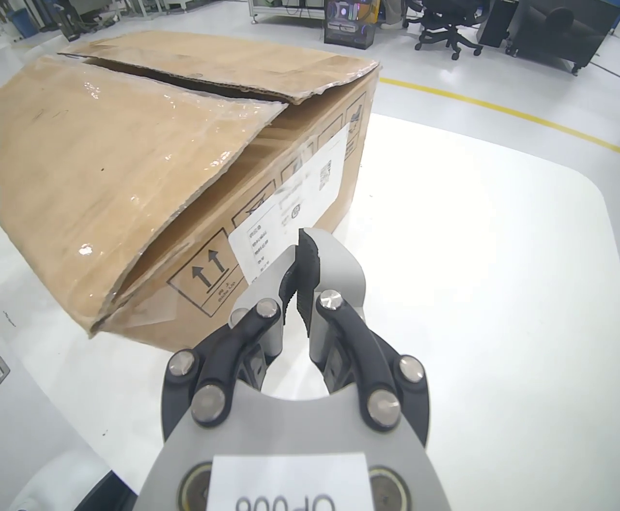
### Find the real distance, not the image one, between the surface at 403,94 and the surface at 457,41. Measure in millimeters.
1268 mm

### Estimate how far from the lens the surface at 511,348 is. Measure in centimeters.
21.2 cm

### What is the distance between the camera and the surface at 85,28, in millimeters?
3089 mm

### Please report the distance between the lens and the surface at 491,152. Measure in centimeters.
35.9 cm

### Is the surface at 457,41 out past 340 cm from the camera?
No

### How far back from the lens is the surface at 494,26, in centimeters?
207.9 cm

